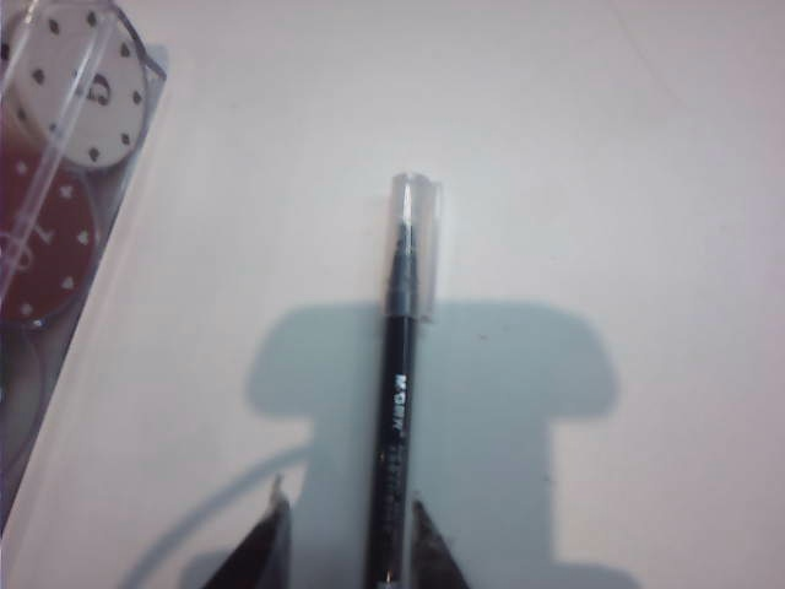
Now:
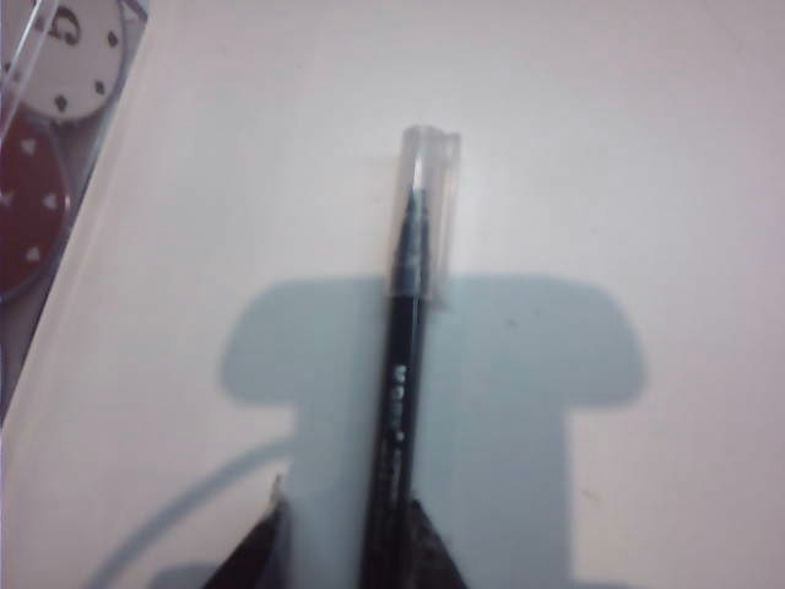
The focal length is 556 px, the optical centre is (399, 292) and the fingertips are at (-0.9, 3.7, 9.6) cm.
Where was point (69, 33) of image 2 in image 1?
[101, 95]
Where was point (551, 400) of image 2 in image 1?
[533, 411]
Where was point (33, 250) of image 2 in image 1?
[68, 280]
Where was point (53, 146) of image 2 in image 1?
[86, 190]
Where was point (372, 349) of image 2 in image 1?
[371, 362]
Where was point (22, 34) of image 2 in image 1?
[66, 100]
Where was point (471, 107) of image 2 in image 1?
[451, 156]
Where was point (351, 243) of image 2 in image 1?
[349, 272]
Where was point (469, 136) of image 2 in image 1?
[448, 179]
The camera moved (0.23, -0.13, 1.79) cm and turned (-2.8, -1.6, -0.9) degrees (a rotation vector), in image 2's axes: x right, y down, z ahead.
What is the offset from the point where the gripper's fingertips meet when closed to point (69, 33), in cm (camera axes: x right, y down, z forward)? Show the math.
Same point in image 1: (101, 95)
Lens distortion: small
Without the rotation = (101, 95) rotated by (2.8, 1.6, 0.9) degrees = (119, 62)
Shift in x = 119 - 69 = 50 px
Pixels from centre = 119 - 399 = -280 px
Depth = (focal length * move right - pixels from centre * move ahead) / shift = (556 * 0.23 - (-280) * 1.79) / 50 = (127.88 - (-501.2)) / 50 = 629.08 / 50 = 12.6 cm
Right of the camera = (x - centre x) * depth / focal length = (69 - 399) * 12.6 / 556 = -7.5 cm
Down from the camera = (y - centre y) * depth / focal length = (33 - 292) * 12.6 / 556 = -5.9 cm
From the fingertips = (right, down, depth) - fingertips = (-7.5, -5.9, 12.6) - (-0.9, 3.7, 9.6) = (-6.6, -9.6, 3.0) cm
If I closed now, would that point be between the fingertips? no
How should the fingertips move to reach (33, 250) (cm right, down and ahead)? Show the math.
Same point in image 1: (68, 280)
Lens distortion: small
Without the rotation = (68, 280) rotated by (2.8, 1.6, 0.9) degrees = (88, 248)
Shift in x = 88 - 33 = 55 px
Pixels from centre = 88 - 399 = -311 px
Depth = (focal length * move right - pixels from centre * move ahead) / shift = (556 * 0.23 - (-311) * 1.79) / 55 = (127.88 - (-556.69)) / 55 = 684.57 / 55 = 12.4 cm
Right of the camera = (x - centre x) * depth / focal length = (33 - 399) * 12.4 / 556 = -8.2 cm
Down from the camera = (y - centre y) * depth / focal length = (250 - 292) * 12.4 / 556 = -0.9 cm
From the fingertips = (right, down, depth) - fingertips = (-8.2, -0.9, 12.4) - (-0.9, 3.7, 9.6) = (-7.3, -4.6, 2.8) cm
If I closed now, would that point be between the fingertips? no
